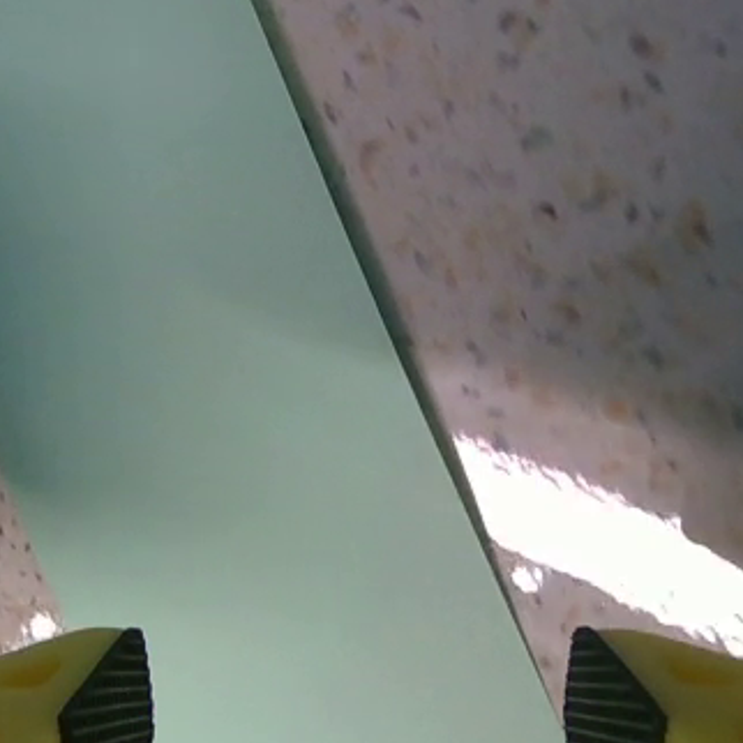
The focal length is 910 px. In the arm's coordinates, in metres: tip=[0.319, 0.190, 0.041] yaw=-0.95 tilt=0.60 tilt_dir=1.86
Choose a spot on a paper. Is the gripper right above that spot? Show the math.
Paper: pixel (183, 423)
Spot straight below the gripper: (498, 535)
Offset right in the picture ≈ -0.057 m
Offset up in the picture ≈ 0.005 m
Picture right, in the arm's axes = (cos(yaw), sin(yaw)) = (cos(-0.95), sin(-0.95)) = (0.582, -0.813)
Picture up, in the arm's axes = (-sin(yaw), cos(yaw)) = (0.813, 0.582)
Move = offset right * picture right + offset up * picture up = -0.057 * (0.582, -0.813) + 0.005 * (0.813, 0.582) = (-0.029, 0.049) m
Target = tip + move = (0.319, 0.190) + (-0.029, 0.049) = (0.290, 0.239) m
Distance to move = sqrt((-0.029)^2 + 0.049^2) = 0.057 m
Lined up (within 0.02 m)? 0.057 >= 0.02, so no
